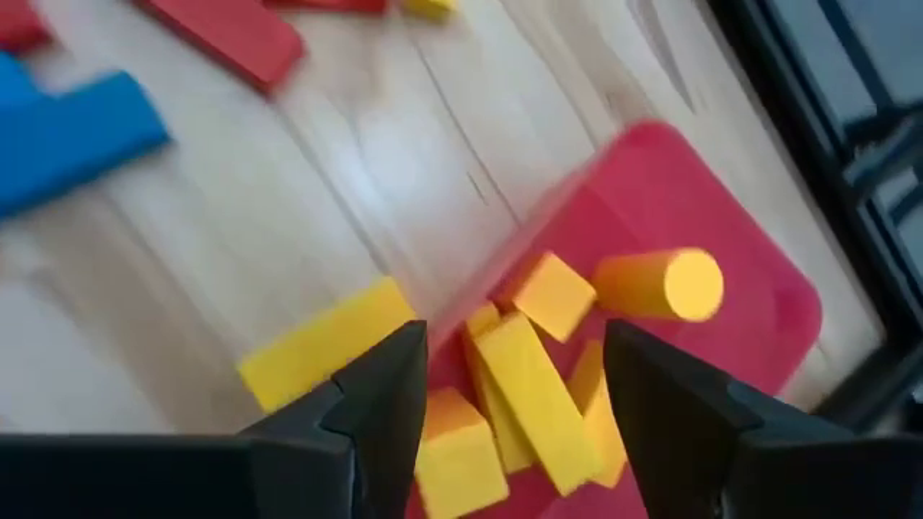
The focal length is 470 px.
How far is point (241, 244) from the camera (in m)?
0.209
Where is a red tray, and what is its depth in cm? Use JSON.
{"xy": [645, 202], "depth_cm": 24.7}
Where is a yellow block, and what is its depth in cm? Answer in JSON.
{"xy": [303, 358], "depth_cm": 19.9}
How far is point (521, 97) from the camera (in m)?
0.246
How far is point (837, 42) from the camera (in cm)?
28.5
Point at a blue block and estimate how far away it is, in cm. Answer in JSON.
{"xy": [75, 134], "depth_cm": 18.2}
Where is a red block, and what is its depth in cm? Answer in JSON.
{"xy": [232, 28], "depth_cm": 19.9}
